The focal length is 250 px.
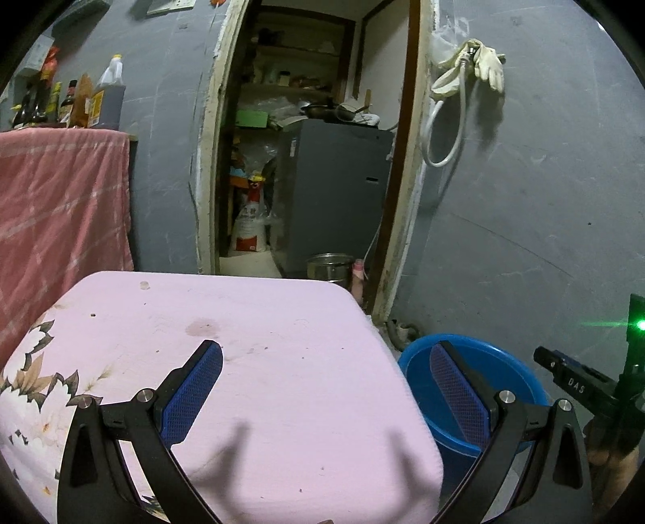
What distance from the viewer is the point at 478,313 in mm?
691

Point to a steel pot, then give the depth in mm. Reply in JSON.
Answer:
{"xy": [329, 266], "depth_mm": 1046}

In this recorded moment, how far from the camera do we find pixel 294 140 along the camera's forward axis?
40.95 inches

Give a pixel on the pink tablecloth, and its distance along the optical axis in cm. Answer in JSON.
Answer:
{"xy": [262, 363], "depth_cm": 21.0}

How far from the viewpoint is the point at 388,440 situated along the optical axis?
0.482 feet

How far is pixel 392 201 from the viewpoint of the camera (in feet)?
3.047

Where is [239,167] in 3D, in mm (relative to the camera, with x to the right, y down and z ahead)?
(-535, -660, 1398)

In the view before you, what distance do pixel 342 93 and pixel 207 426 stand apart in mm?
2133

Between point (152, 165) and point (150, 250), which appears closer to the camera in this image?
point (152, 165)

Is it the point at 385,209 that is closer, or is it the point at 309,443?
the point at 309,443

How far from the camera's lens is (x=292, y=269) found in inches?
49.37

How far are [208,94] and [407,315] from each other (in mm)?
1143

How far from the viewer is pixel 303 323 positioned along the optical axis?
0.275 meters

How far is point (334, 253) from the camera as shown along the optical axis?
1.196 m

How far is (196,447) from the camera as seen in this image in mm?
118

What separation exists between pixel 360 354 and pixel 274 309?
0.116m

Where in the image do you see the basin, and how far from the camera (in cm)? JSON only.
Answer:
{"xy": [516, 375], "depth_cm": 31.3}

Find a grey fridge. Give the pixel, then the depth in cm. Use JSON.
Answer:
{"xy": [335, 193], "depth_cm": 114.5}

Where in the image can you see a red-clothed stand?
[61,209]

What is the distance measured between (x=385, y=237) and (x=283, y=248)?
0.559 metres

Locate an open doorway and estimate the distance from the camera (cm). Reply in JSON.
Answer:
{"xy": [306, 161], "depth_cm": 103.2}

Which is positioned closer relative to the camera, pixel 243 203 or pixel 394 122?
pixel 394 122

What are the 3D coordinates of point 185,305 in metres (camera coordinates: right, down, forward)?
(-0.169, 0.041, 0.265)
